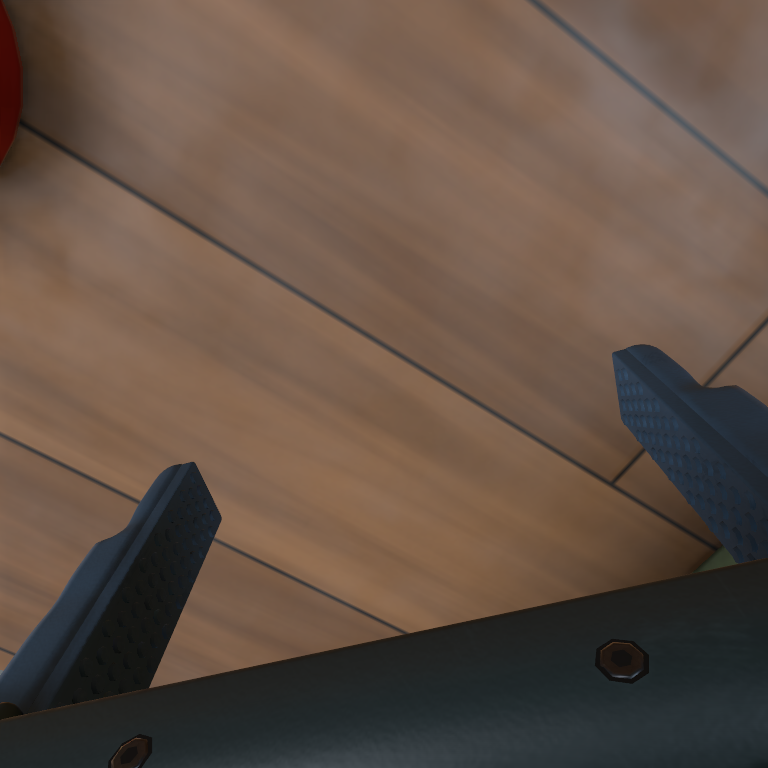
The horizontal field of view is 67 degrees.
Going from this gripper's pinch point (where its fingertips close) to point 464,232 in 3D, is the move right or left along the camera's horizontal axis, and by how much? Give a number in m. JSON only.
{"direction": "right", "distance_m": 0.024}

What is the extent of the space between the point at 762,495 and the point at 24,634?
0.326 meters

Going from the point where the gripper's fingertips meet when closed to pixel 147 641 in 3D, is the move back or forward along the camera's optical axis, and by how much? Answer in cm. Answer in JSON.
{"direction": "back", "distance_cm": 3.6}

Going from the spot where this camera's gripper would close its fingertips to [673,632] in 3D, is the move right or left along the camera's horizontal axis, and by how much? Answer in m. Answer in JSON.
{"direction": "right", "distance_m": 0.022}

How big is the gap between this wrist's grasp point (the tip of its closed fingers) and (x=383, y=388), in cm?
8.0

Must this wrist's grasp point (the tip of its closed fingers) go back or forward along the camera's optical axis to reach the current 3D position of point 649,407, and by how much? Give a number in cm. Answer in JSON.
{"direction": "back", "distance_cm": 3.0}

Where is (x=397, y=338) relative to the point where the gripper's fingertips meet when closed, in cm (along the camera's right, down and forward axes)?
(0.0, -3.3, 7.0)

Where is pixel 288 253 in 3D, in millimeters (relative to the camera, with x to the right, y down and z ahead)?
(-35, -48, 209)

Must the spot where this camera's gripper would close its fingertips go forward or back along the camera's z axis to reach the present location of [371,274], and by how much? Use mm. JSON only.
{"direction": "forward", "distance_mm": 60}

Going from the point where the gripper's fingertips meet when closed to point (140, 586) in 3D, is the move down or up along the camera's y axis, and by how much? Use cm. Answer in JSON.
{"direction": "down", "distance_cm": 2.6}

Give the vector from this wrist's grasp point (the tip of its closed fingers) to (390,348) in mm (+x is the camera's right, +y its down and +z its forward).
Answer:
(-3, -29, 72)

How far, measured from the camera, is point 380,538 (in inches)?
10.24

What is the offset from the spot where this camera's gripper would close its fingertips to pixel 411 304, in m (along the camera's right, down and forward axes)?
(0.005, -0.045, 0.065)

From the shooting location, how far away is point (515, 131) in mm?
193

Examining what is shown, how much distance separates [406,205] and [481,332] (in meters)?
0.055

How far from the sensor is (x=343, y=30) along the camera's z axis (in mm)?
181

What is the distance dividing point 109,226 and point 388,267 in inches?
3.98

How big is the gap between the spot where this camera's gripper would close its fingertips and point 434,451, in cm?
9.2

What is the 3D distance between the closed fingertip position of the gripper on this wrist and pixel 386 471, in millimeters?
97

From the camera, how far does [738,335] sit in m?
0.221
